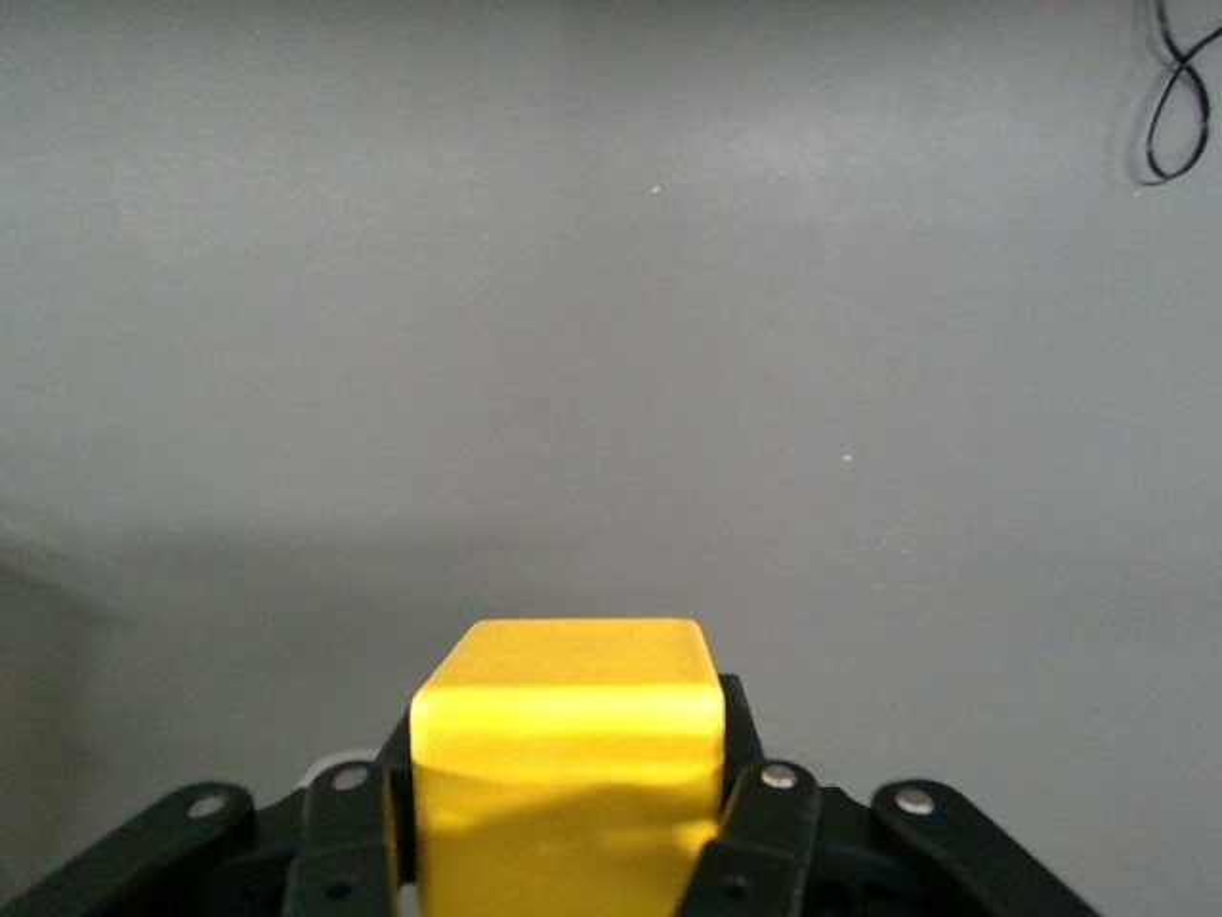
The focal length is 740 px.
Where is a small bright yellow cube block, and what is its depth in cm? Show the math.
Position in the image: (569, 736)
Opposite edges: (413, 767), (720, 767)
Size in the image = 720 − 413 = 307 px
Real size ≈ 4.8 cm
Distance = focal length × real size ÷ size in the image = 740 × 4.8 ÷ 307 = 11.6 cm
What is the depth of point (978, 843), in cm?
9.8
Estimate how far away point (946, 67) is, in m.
0.491
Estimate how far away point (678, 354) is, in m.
0.535
